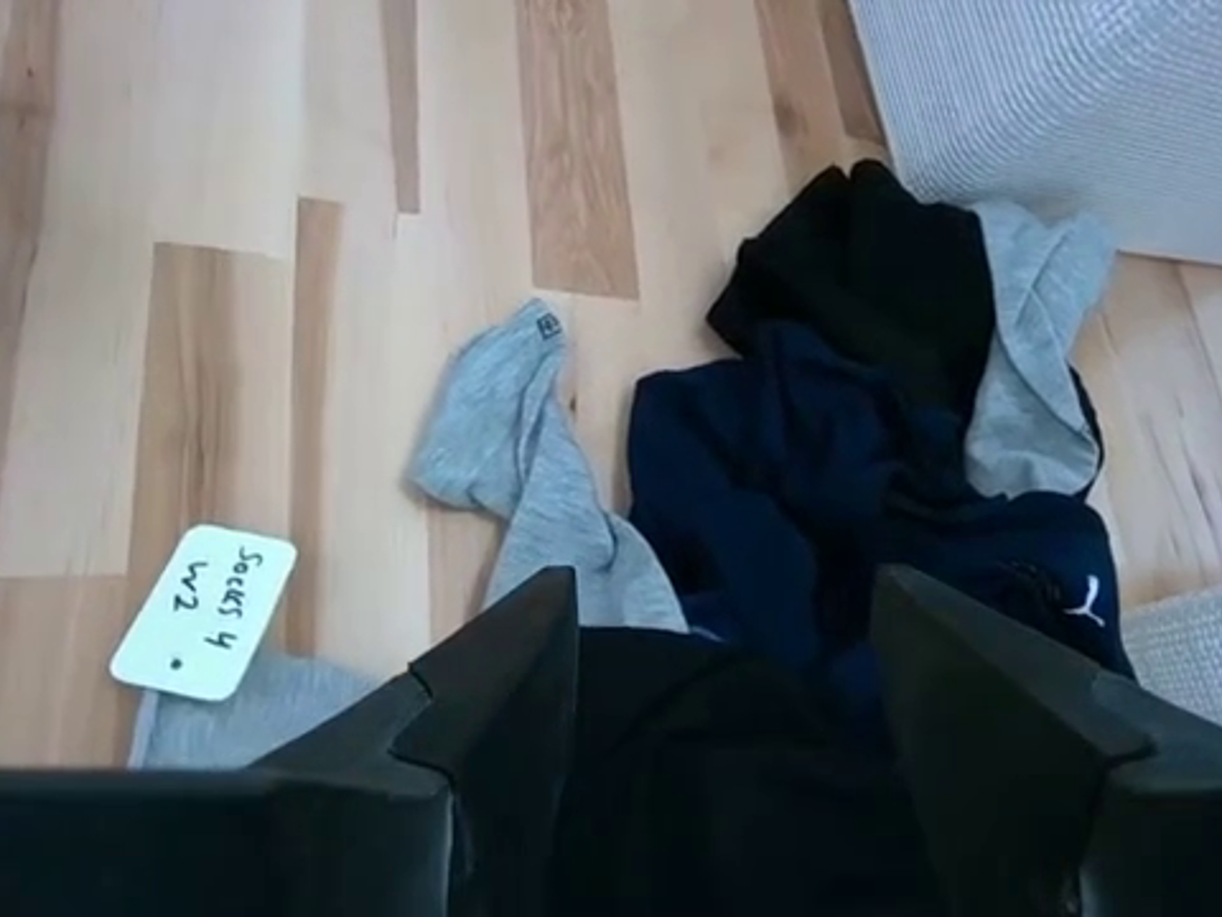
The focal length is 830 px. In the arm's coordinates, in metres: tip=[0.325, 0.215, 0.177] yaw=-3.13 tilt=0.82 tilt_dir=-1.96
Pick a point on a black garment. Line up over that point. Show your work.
Black garment: at (729, 816)
Going straight down, the gripper lands at: (461, 713)
Error right in the image ≈ 0.066 m
Error up in the image ≈ -0.030 m
Image right, in the arm's axes = (cos(yaw), sin(yaw)) = (cos(-3.13), sin(-3.13)) = (-1.000, -0.012)
Image up, in the arm's axes = (-sin(yaw), cos(yaw)) = (0.012, -1.000)
Move = error right · image right + error up · image up = 0.066 · (-1.000, -0.012) + (-0.030) · (0.012, -1.000) = (-0.066, 0.029) m
Goal = tip + move = (0.325, 0.215) + (-0.066, 0.029) = (0.259, 0.244) m
Length of the move = √((-0.066)² + 0.029²) = 0.072 m
Lined up to begin with (within 0.02 m)? 0.072 ≥ 0.02, so no
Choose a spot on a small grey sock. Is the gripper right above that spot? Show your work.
Small grey sock: at (192, 734)
Going straight down, the gripper lands at: (461, 713)
Error right in the image ≈ -0.074 m
Error up in the image ≈ -0.010 m
Image right, in the arm's axes = (cos(yaw), sin(yaw)) = (cos(-3.13), sin(-3.13)) = (-1.000, -0.012)
Image up, in the arm's axes = (-sin(yaw), cos(yaw)) = (0.012, -1.000)
Move = error right · image right + error up · image up = -0.074 · (-1.000, -0.012) + (-0.010) · (0.012, -1.000) = (0.074, 0.011) m
Goal = tip + move = (0.325, 0.215) + (0.074, 0.011) = (0.399, 0.226) m
Length of the move = √(0.074² + 0.011²) = 0.075 m
Lined up (within 0.02 m)? 0.075 ≥ 0.02, so no
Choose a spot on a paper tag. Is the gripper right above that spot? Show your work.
Paper tag: at (199, 627)
Going straight down, the gripper lands at: (461, 713)
Error right in the image ≈ -0.078 m
Error up in the image ≈ 0.019 m
Image right, in the arm's axes = (cos(yaw), sin(yaw)) = (cos(-3.13), sin(-3.13)) = (-1.000, -0.012)
Image up, in the arm's axes = (-sin(yaw), cos(yaw)) = (0.012, -1.000)
Move = error right · image right + error up · image up = -0.078 · (-1.000, -0.012) + 0.019 · (0.012, -1.000) = (0.078, -0.018) m
Goal = tip + move = (0.325, 0.215) + (0.078, -0.018) = (0.403, 0.197) m
Length of the move = √(0.078² + (-0.018)²) = 0.080 m
Lined up (within 0.02 m)? 0.080 ≥ 0.02, so no
